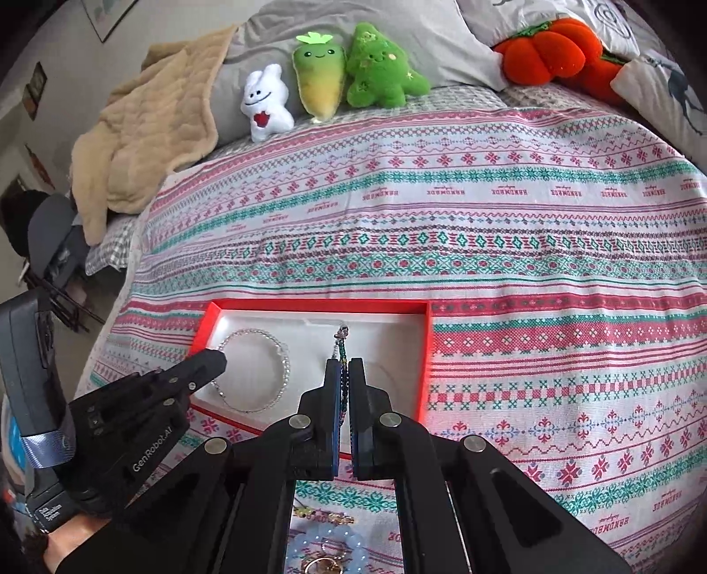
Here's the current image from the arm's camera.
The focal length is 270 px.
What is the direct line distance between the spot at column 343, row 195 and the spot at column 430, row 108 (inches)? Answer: ~10.3 in
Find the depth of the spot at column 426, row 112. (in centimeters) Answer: ~31.9 cm
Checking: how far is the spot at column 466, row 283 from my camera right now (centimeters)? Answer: ~20.1 cm
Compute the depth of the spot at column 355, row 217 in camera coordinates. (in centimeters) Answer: ~27.8 cm
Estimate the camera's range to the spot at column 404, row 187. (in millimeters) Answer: ~278 mm
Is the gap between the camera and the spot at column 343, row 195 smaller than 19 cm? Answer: nope
